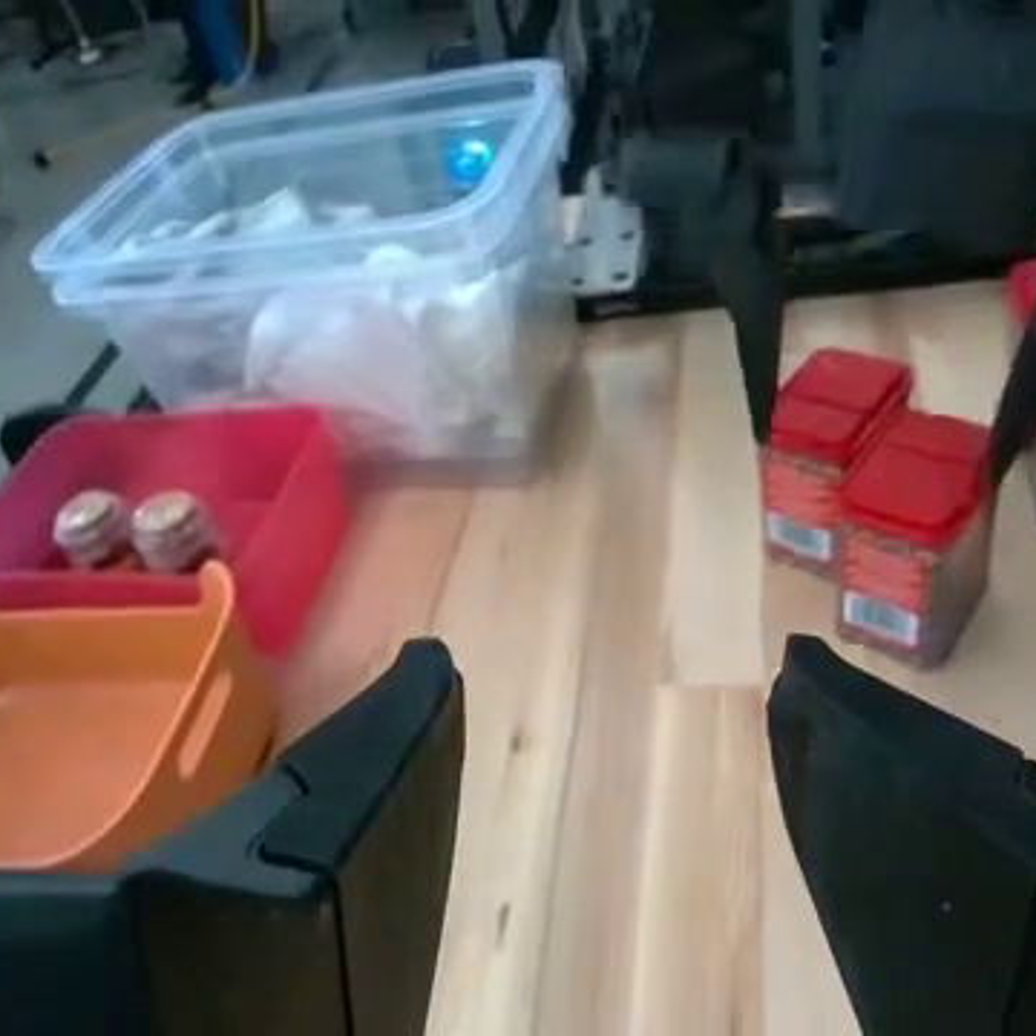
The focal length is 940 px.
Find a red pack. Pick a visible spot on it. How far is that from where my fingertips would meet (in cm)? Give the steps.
Where the fingertips would meet: at (611, 690), depth ~ 11.0 cm
Red pack: at (841, 401), depth ~ 39.2 cm
Forward = object depth - fingertip depth = 39.2 - 11.0 = 28.2 cm
Right of the fingertips ~ 12.3 cm
Down from the fingertips ~ -7.2 cm
Straight-line distance = sqrt(forward**2 + right**2 + down**2) = sqrt(28.2**2 + 12.3**2 + (-7.2)**2) = 31.6 cm
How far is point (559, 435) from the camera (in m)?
0.551
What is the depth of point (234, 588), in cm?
42.1
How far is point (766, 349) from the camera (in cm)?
30.5
